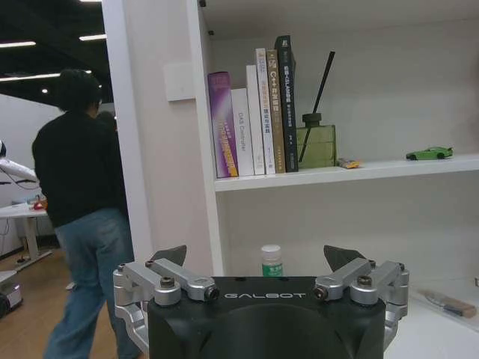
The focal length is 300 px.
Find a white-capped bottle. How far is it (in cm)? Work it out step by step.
Pixel: (271, 260)
Endpoints: (262, 261), (281, 260)
Span in the image = √((281 − 262)² + (261 − 260)²) = 19 px
Actual span ≈ 3.8 cm
Depth = focal length × actual span / span in the image = 300 × 3.8 / 19 = 60.0 cm
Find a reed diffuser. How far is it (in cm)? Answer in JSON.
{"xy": [314, 143], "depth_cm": 63.2}
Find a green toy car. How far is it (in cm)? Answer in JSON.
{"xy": [430, 153], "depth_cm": 59.1}
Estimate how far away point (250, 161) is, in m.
0.581
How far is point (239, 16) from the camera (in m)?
0.603
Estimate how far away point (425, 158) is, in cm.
59.8
